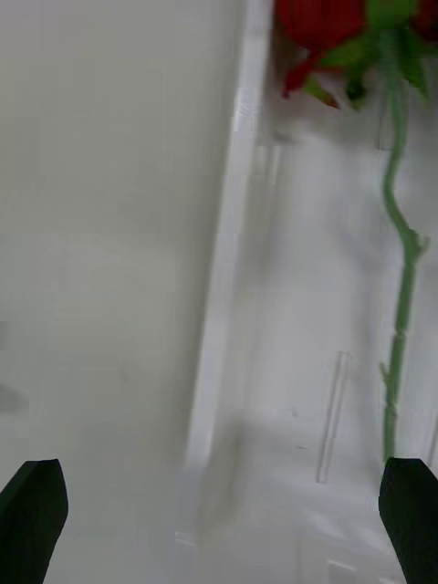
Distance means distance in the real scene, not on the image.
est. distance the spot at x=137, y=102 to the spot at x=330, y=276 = 0.160 metres
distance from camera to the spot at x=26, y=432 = 0.265 metres
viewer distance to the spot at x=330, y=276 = 0.191 metres
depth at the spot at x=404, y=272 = 0.177 metres
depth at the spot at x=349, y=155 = 0.186 metres
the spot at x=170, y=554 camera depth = 0.236 metres
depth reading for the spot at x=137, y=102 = 0.224 metres
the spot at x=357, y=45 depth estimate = 0.142 metres
